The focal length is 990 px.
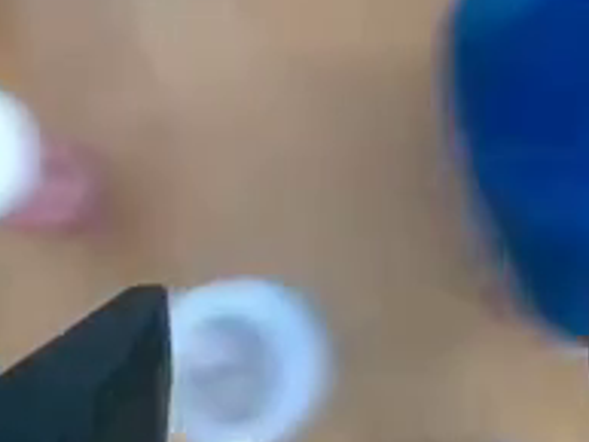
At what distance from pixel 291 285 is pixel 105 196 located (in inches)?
1.95

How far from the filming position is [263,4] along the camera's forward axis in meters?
0.238

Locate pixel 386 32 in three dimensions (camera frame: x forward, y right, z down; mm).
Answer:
(235, 22, -46)

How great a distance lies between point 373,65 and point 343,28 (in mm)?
12

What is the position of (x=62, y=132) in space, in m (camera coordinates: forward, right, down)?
(0.240, -0.056, -0.022)

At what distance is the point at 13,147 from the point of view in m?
0.181

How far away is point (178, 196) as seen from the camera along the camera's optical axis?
0.236 m

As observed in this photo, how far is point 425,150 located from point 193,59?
6.0 cm

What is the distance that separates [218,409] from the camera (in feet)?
0.581

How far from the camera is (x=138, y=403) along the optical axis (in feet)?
0.297

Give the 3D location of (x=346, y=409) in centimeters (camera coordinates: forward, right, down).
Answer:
(23.0, 1.2, 4.3)

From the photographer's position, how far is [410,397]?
0.229m

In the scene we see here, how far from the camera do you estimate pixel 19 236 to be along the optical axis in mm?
239

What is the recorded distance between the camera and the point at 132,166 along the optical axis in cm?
23.7

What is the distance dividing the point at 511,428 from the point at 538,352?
1.8 cm

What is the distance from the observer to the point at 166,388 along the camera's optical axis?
100 mm
